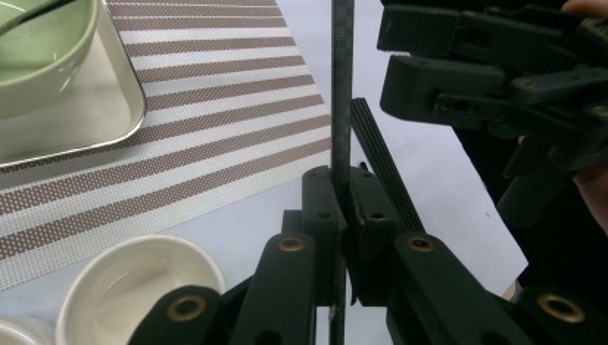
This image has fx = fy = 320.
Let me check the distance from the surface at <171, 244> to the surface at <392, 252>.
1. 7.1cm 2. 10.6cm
2
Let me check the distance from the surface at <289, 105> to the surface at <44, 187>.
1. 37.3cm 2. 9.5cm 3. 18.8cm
3
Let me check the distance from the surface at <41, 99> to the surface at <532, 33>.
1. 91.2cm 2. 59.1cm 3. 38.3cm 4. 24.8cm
4
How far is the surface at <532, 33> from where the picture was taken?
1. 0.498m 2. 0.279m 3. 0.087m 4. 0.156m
4
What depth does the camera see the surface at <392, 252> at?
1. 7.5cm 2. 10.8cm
1
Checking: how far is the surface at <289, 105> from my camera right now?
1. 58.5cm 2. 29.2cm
2
